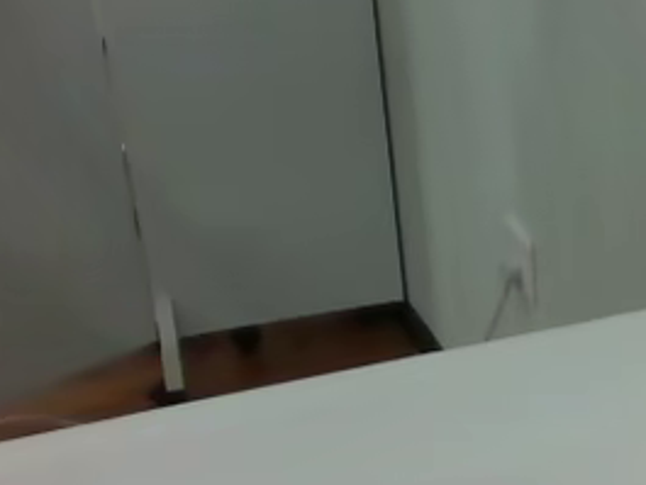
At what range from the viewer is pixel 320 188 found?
6.924 ft

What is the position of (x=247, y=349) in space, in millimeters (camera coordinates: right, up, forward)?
(-111, -159, 2208)

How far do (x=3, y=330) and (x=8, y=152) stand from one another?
26.4cm

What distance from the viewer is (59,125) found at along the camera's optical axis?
2.011 meters

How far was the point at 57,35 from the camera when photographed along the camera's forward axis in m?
1.958

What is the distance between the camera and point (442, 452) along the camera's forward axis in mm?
667

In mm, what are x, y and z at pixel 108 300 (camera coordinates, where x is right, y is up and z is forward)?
(-302, -83, 2132)

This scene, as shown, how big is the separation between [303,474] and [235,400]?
7.9cm

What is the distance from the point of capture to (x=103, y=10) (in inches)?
76.85

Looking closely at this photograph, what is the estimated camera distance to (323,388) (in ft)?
2.398

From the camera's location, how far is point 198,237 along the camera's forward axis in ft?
6.950

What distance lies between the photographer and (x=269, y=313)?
7.168 ft

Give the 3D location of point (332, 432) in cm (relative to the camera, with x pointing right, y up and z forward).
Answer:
(0.5, -8.9, 69.3)

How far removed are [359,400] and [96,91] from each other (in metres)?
1.350

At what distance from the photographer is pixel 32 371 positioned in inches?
84.58
